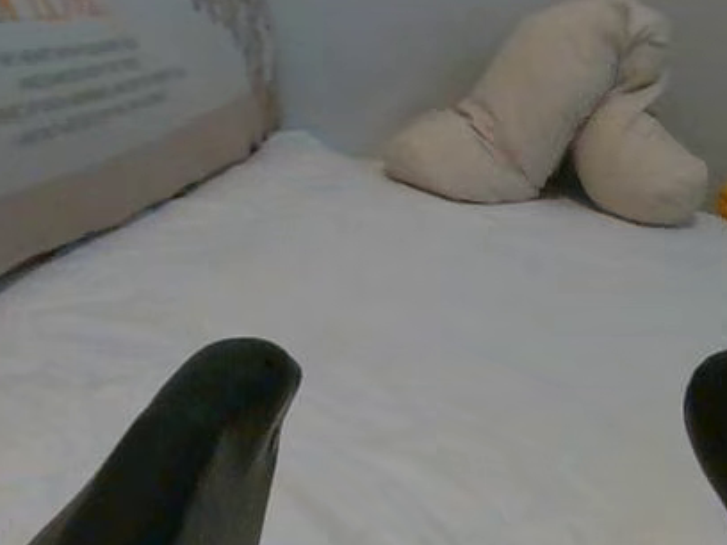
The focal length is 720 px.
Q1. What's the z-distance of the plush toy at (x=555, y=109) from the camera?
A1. Roughly 98.8 centimetres.

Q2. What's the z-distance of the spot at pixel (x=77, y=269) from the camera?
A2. Roughly 70.5 centimetres.

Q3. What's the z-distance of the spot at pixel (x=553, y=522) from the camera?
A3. Roughly 41.7 centimetres.

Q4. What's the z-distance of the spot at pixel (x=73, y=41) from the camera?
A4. Roughly 71.8 centimetres.

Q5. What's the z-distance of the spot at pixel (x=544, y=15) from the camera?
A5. Roughly 102.1 centimetres.

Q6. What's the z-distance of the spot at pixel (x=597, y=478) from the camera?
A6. Roughly 45.9 centimetres.

